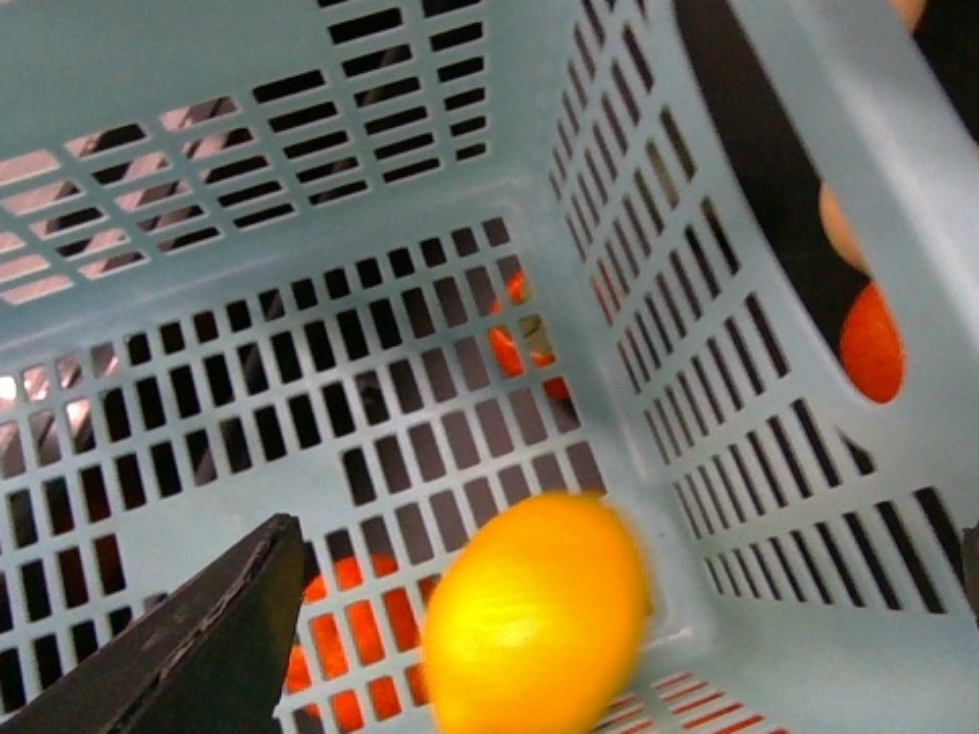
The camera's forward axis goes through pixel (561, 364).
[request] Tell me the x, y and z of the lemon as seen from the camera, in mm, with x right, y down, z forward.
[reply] (-8, 75, 234)
